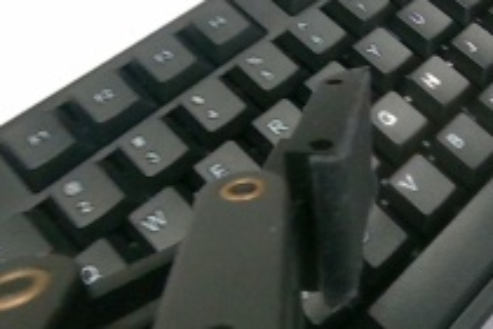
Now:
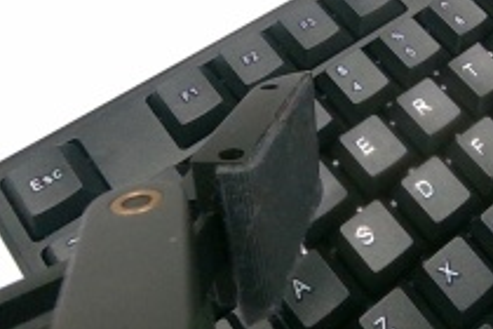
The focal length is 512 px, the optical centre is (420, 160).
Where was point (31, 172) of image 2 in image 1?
out of view
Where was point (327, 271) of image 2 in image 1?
hidden
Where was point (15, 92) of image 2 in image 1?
out of view
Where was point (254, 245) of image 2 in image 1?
on the gripper
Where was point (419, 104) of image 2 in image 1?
[275, 126]
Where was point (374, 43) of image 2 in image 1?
[232, 70]
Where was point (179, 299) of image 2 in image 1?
on the gripper
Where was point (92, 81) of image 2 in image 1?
out of view
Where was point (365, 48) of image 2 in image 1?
[223, 75]
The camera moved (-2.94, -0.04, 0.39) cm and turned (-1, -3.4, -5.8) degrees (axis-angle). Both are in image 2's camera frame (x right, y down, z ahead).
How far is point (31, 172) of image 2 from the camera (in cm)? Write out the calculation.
Same point in image 1: out of view, so can't triangulate
Depth by eye: about 11.9 cm
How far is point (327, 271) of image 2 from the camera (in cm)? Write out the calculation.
Same point in image 1: hidden, so can't triangulate
Depth by eye: about 11.6 cm
